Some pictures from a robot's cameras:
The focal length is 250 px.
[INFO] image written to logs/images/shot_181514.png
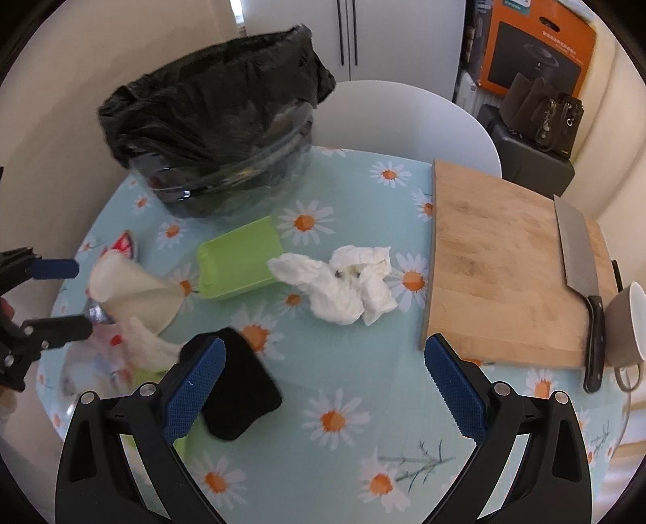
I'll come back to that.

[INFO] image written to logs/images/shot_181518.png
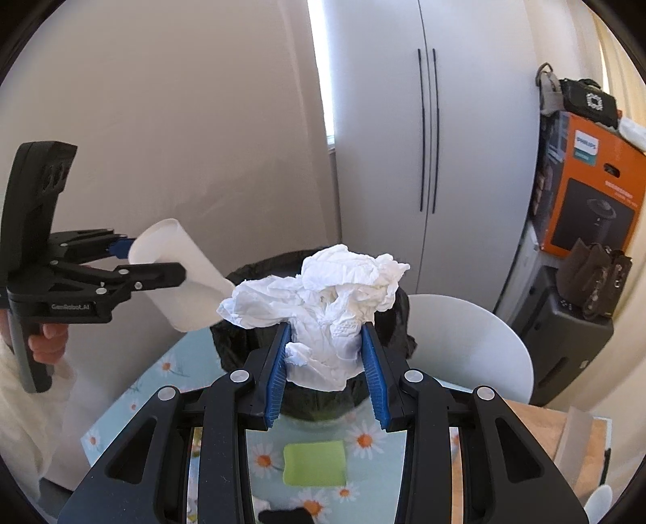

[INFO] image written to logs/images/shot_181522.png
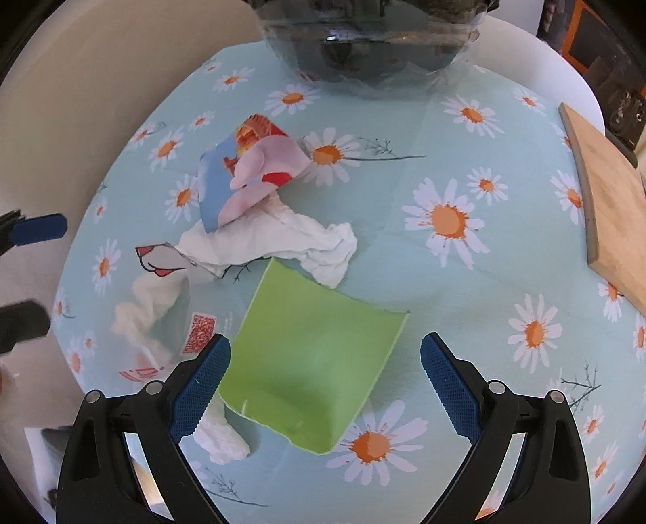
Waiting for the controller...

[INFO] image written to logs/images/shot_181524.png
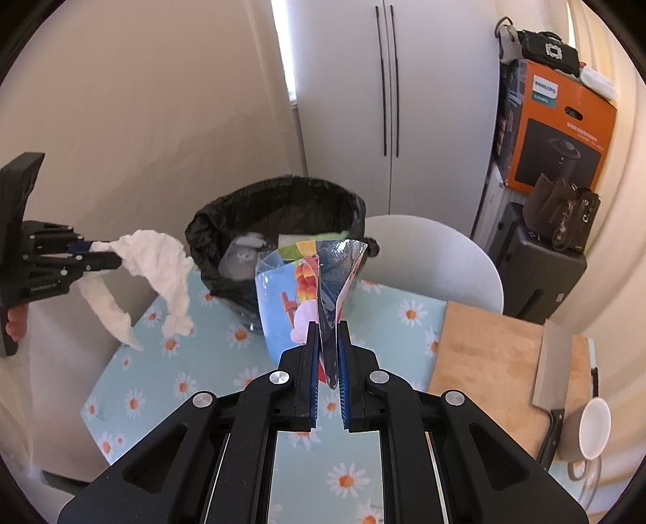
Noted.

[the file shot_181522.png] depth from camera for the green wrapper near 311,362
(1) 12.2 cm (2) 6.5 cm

(1)

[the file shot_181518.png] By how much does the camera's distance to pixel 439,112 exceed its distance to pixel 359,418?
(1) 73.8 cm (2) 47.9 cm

(2)

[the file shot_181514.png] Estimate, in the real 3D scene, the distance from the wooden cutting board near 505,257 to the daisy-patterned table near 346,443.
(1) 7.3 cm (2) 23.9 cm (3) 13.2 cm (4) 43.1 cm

(2)

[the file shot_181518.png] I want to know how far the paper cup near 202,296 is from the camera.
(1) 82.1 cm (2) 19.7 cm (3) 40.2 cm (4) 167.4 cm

(2)

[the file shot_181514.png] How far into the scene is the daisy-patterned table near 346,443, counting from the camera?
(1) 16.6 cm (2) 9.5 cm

(1)

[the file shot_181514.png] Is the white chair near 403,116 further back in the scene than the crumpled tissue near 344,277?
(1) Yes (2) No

(1)

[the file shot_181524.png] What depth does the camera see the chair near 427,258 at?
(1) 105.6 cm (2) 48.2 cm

(2)

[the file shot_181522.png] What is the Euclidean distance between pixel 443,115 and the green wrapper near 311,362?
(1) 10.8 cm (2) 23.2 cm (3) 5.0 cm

(2)

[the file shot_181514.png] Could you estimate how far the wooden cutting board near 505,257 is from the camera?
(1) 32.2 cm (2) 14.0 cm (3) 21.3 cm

(3)

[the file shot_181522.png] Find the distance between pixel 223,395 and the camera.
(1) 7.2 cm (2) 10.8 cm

(2)

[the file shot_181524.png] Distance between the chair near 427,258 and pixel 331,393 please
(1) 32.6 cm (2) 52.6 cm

(1)

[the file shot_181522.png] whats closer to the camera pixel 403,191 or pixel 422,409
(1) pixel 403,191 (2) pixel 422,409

(2)

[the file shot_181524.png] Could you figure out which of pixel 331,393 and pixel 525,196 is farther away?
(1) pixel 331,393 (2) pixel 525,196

(2)

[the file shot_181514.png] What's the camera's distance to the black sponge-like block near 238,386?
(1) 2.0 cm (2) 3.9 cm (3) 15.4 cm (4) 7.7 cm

(3)

